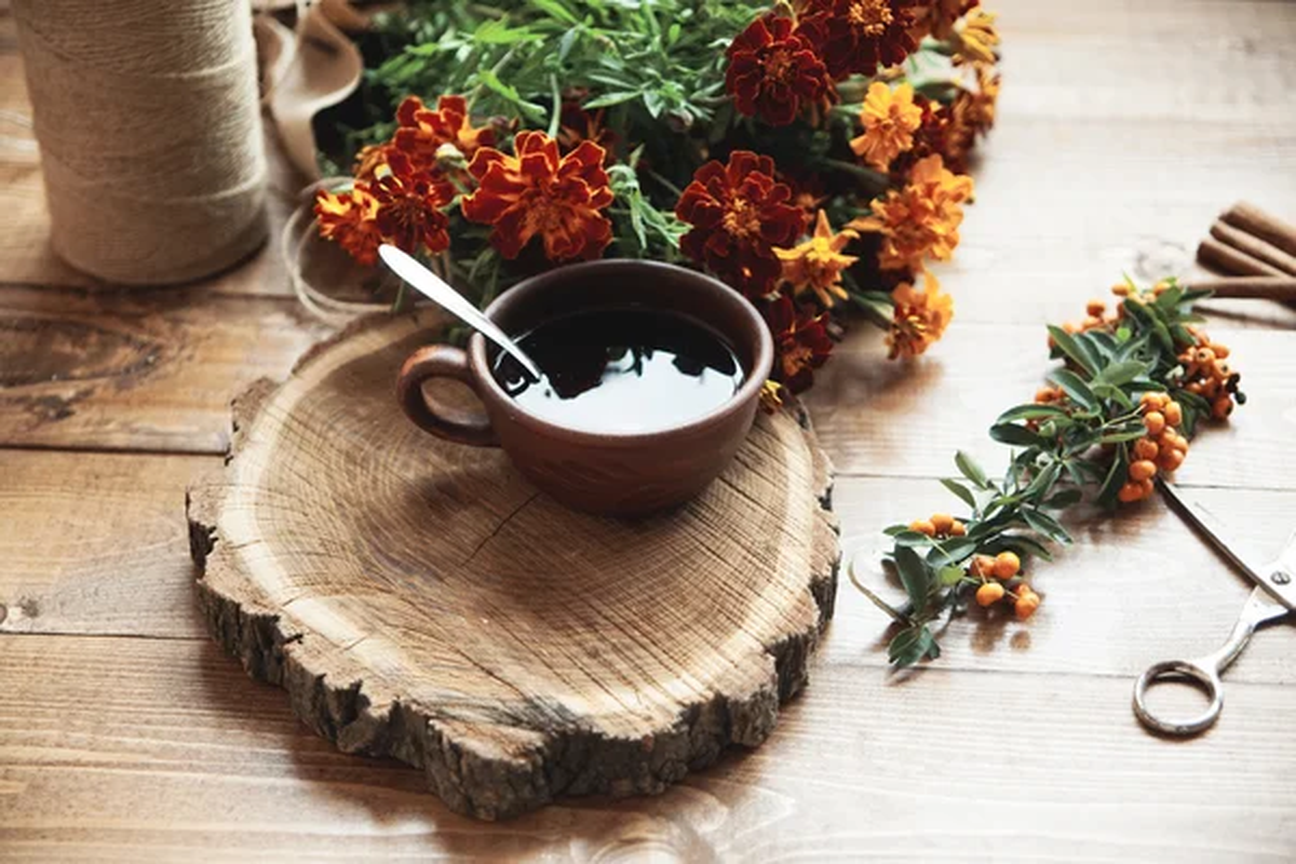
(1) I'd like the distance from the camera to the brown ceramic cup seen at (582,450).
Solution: 0.734 metres
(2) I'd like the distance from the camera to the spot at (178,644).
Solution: 0.767 metres
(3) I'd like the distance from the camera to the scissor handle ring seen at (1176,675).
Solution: 0.762 metres
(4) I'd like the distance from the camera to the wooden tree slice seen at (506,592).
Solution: 0.750 metres
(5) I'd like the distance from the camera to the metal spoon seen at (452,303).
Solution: 0.765 metres
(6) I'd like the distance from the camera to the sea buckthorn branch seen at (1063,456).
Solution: 0.809 metres
